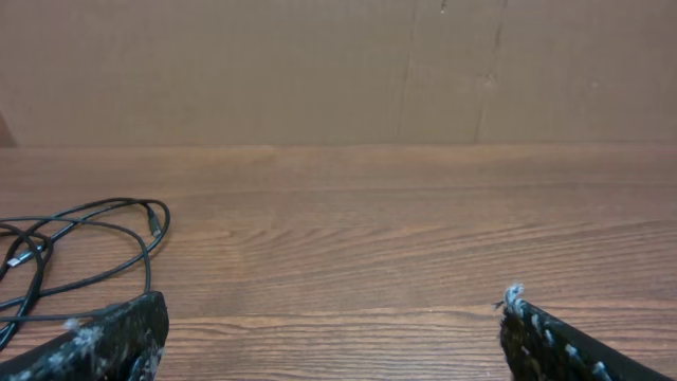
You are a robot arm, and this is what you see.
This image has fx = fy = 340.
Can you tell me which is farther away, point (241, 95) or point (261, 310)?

point (241, 95)

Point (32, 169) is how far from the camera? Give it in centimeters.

51.8

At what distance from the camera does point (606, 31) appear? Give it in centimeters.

55.9

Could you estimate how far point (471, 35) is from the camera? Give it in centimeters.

54.9

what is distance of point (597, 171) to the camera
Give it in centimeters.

54.0

